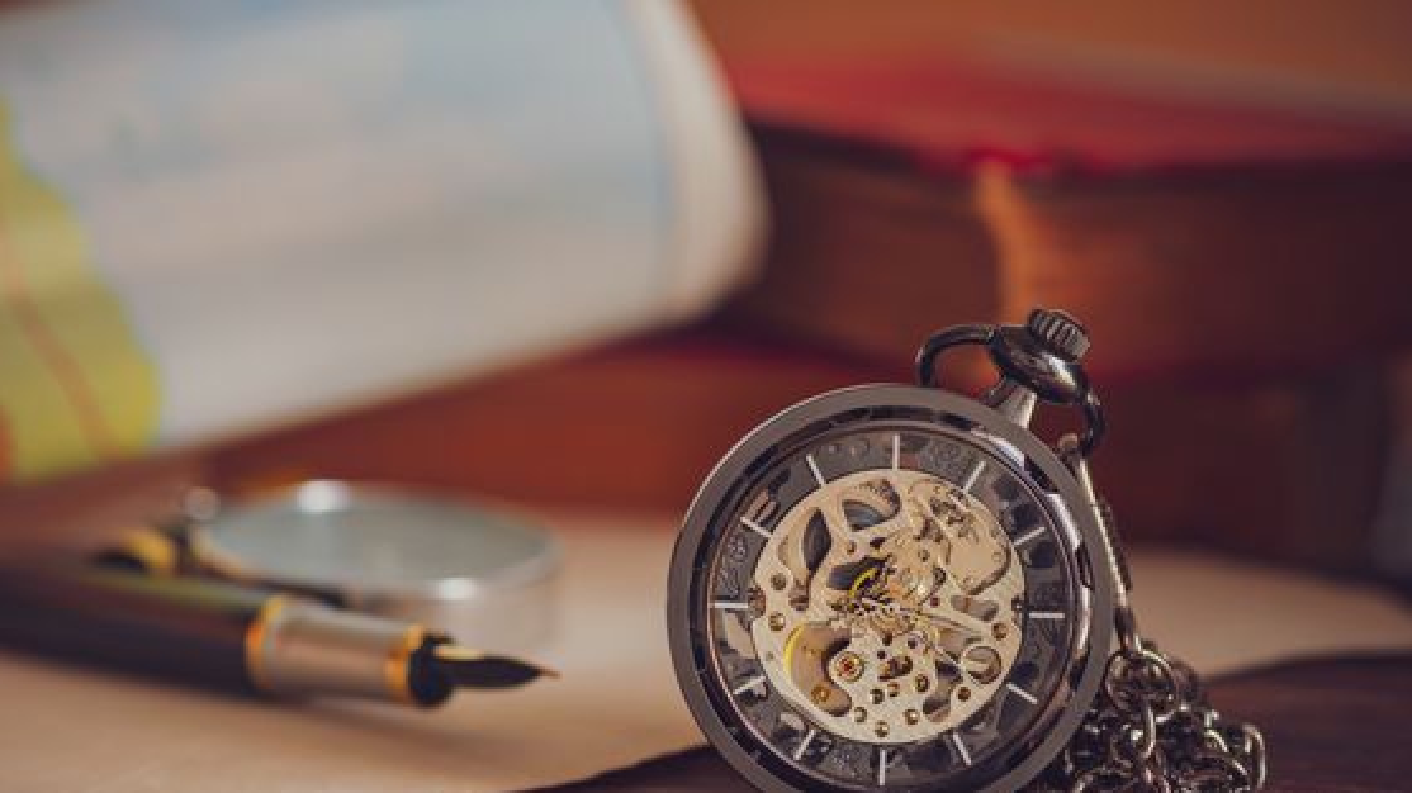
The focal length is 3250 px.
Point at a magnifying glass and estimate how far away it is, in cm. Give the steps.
Location: (378, 556)
Opposite edges: (135, 535), (551, 581)
Apparent size = √((551 − 135)² + (581 − 535)²) = 419 px
Real size ≈ 6.1 cm
Distance from the camera = focal length × real size / apparent size = 3250 × 6.1 / 419 = 47.3 cm
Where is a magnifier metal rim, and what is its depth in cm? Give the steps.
Location: (378, 589)
Opposite edges: (186, 528), (561, 558)
Apparent size = √((561 − 186)² + (558 − 528)²) = 376 px
Real size ≈ 5.3 cm
Distance from the camera = focal length × real size / apparent size = 3250 × 5.3 / 376 = 45.8 cm
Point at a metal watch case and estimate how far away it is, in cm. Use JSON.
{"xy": [967, 766], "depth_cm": 38.3}
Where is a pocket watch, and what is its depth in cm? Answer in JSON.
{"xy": [936, 609], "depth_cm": 38.4}
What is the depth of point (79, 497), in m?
0.54
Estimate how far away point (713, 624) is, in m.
0.39
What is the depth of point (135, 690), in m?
0.44
